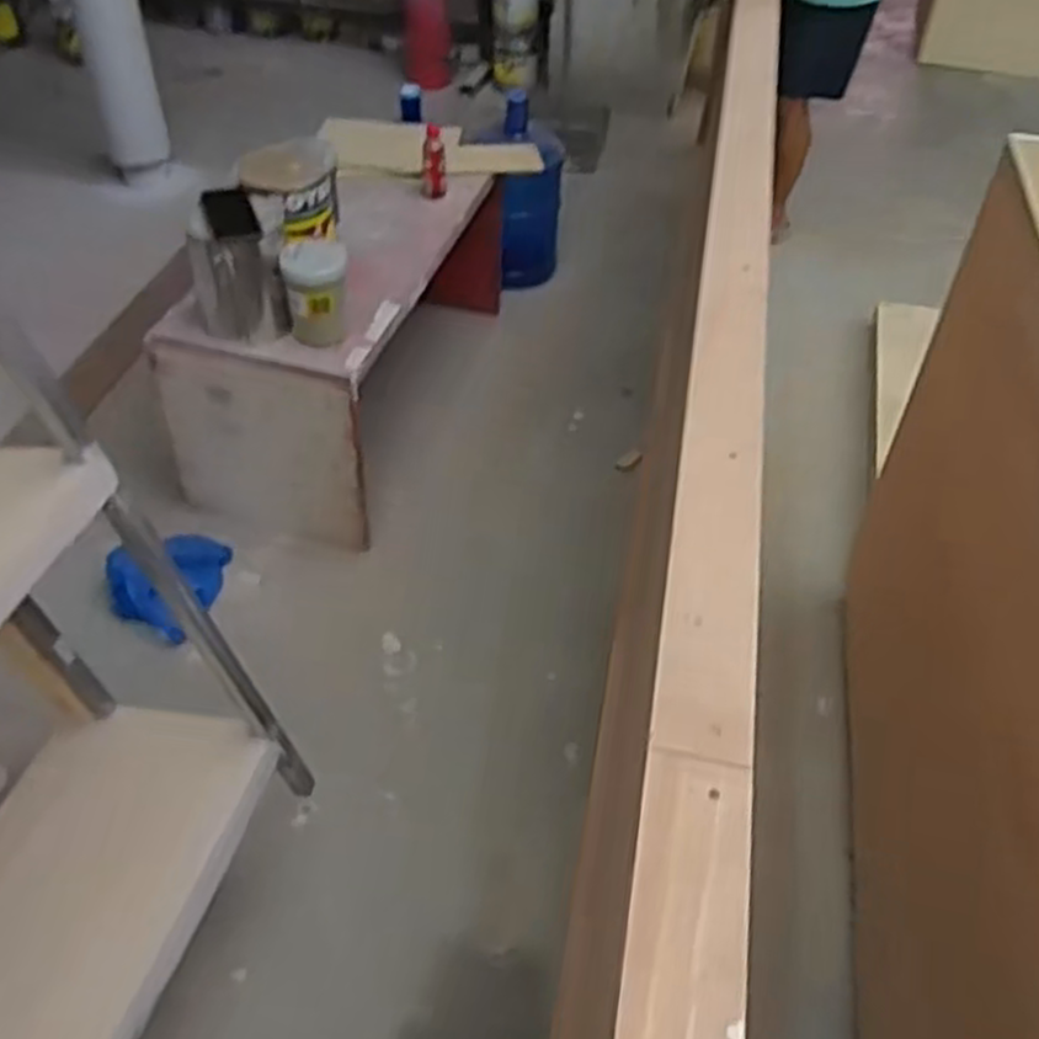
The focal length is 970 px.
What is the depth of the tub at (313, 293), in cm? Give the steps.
Edges: (313, 238), (313, 347)
Physical size ≈ 18.6 cm
Size in the image = 347 - 238 = 109 px
Depth = focal length · physical size / size in the image = 970 · 18.6 / 109 = 165.5 cm
